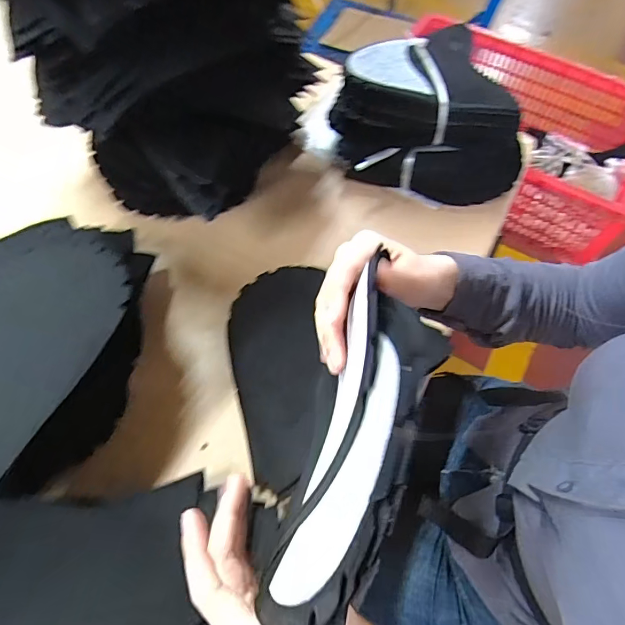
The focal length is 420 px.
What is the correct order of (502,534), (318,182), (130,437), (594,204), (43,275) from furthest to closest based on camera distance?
(594,204), (318,182), (130,437), (43,275), (502,534)

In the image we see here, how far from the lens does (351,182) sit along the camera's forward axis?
2.126 feet

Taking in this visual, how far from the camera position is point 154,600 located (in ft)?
1.237

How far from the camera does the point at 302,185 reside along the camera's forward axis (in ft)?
2.100

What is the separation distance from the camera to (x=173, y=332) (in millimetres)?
540

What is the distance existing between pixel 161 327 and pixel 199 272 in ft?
0.296

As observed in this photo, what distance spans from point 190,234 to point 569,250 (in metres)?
0.744

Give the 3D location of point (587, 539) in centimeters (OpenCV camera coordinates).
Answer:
(16.1, 13.3, 24.5)

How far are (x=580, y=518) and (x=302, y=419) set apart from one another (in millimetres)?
272

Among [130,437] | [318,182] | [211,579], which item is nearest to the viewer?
[211,579]

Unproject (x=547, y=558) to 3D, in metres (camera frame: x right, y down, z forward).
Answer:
(0.158, 0.164, 0.283)

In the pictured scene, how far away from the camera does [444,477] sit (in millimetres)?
531

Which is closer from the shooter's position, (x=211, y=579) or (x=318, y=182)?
(x=211, y=579)

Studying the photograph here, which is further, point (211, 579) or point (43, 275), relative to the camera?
point (43, 275)

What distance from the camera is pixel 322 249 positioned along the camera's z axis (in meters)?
0.590

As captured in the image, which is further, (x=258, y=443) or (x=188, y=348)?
(x=188, y=348)

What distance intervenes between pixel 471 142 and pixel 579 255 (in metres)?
0.466

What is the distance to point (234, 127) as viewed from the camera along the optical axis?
49.0 cm

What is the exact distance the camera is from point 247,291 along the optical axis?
1.775 feet

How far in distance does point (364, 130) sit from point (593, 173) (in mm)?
586

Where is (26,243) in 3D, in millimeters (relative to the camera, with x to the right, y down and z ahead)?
(-297, -73, 458)

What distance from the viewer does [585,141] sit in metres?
1.003

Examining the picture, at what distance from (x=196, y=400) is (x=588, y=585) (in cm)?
39.8
